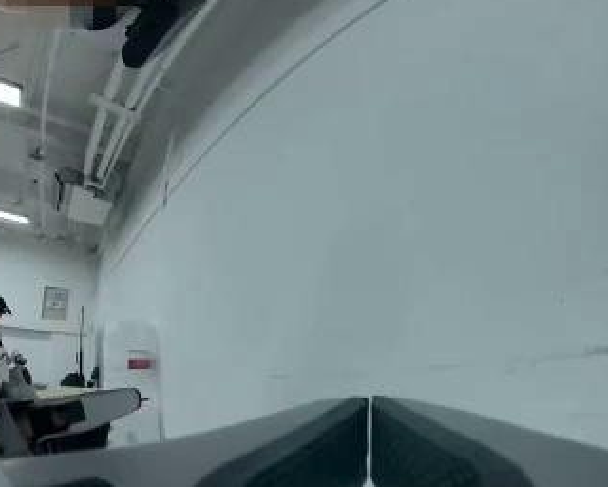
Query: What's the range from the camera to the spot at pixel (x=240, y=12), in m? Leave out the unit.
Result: 1.69
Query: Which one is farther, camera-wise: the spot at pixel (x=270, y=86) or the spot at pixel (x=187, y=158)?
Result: spot at pixel (x=187, y=158)
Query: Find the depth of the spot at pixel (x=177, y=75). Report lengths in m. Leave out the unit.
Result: 2.30
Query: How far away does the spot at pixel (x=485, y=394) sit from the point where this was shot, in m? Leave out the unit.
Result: 0.35
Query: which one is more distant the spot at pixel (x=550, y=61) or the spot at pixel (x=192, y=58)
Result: spot at pixel (x=192, y=58)
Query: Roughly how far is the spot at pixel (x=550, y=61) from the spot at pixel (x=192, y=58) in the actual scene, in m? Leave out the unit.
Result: 2.61
